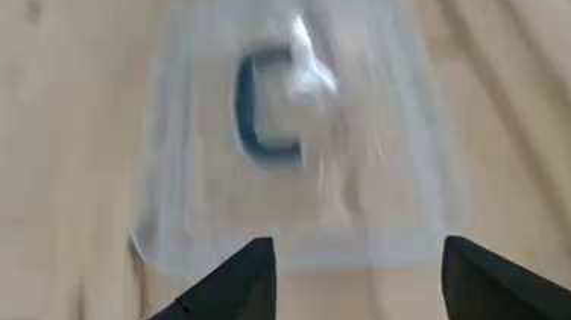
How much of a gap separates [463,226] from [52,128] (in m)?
0.284

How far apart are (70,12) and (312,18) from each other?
8.14 inches

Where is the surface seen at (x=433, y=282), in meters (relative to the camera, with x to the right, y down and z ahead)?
(0.082, 0.068, 0.267)

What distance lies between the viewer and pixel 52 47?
0.407 metres

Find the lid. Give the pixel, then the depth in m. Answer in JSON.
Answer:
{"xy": [284, 125], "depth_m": 0.345}

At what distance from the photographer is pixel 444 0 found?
1.384 ft

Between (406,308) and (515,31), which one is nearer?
(406,308)

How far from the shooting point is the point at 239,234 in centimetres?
29.3

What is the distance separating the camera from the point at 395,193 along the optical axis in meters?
0.305

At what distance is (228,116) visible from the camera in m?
0.352

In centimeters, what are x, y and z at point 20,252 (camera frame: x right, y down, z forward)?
(-15.5, 5.5, 29.3)

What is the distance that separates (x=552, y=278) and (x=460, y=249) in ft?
0.688

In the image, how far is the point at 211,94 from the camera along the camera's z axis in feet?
1.201

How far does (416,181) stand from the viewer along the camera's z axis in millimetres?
310

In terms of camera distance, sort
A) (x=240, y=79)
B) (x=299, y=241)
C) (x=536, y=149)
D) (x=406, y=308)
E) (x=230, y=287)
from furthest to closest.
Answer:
(x=240, y=79) > (x=536, y=149) > (x=299, y=241) > (x=406, y=308) > (x=230, y=287)

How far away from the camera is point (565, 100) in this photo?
0.344 meters

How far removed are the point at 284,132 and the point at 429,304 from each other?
148mm

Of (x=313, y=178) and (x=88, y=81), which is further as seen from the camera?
(x=88, y=81)
